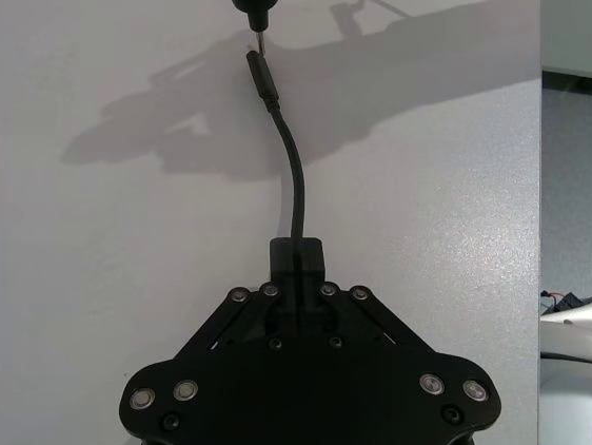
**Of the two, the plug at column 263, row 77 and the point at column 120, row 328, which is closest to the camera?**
That would be the point at column 120, row 328.

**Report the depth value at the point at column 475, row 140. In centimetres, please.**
Around 21.4 cm.

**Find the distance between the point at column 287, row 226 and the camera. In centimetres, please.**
19.6 cm from the camera.

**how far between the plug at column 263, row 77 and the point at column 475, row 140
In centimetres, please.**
My estimate is 11.4 cm.

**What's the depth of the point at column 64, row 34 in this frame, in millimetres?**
Depth: 233 mm.

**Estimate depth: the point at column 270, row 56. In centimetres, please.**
Looks like 23.1 cm.

